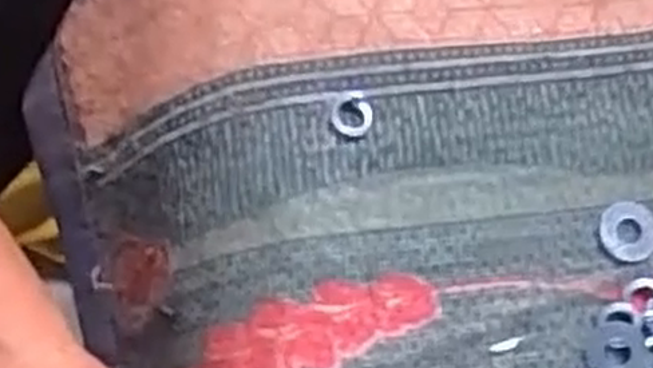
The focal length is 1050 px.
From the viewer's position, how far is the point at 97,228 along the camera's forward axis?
1.196 feet

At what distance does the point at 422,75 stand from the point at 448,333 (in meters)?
0.08

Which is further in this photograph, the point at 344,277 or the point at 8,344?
the point at 344,277

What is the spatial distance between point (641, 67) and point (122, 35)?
0.17 m

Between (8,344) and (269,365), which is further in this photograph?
(269,365)

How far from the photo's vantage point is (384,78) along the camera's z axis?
32.2cm

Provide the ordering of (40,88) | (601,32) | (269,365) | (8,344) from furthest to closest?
(40,88)
(601,32)
(269,365)
(8,344)

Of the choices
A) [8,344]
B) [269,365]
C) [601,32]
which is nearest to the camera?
[8,344]

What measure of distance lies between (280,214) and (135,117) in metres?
0.07

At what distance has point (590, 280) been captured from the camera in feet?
1.05

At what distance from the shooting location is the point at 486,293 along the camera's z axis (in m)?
0.32

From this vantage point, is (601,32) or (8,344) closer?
(8,344)

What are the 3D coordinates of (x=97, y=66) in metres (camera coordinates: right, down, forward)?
(-0.077, -0.040, 0.360)

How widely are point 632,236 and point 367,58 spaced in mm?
99

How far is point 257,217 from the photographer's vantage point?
31.3cm

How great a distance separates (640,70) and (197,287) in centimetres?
15.5

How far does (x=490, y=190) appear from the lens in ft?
1.06

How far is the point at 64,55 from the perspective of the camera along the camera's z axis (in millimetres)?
366

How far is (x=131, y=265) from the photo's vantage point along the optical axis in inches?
13.71

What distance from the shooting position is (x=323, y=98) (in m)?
0.32

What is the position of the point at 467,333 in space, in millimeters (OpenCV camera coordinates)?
(42, 45, 312)

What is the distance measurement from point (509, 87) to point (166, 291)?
12.4 centimetres

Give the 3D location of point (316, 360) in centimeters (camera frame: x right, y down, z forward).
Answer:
(-0.3, 5.1, 30.3)
